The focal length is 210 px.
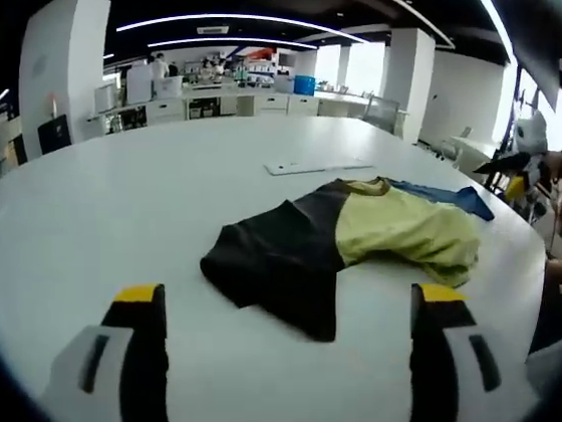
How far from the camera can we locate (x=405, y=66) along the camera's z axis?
9.845ft

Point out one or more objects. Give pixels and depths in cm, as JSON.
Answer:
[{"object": "flat white template", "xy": [318, 165], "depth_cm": 48.6}]

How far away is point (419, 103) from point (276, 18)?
4015 millimetres

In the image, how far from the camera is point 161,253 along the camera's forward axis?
235 millimetres

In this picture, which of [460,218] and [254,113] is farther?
[254,113]

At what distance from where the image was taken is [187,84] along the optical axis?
4.11 m

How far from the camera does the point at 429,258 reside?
22.4 cm

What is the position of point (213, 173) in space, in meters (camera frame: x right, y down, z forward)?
(-0.140, -0.076, 0.418)

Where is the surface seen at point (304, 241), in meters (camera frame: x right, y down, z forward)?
(0.030, 0.039, 0.270)

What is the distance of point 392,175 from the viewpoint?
1.589 ft

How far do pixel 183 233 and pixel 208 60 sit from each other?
6.56 metres

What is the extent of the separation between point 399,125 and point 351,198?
399.6 centimetres

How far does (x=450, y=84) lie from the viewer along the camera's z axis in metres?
2.99

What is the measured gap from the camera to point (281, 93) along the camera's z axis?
7.062 feet

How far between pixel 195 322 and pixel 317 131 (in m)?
0.75

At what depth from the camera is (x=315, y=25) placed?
3.96 m

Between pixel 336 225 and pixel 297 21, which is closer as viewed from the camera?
pixel 336 225

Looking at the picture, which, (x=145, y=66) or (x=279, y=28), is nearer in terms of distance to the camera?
(x=145, y=66)
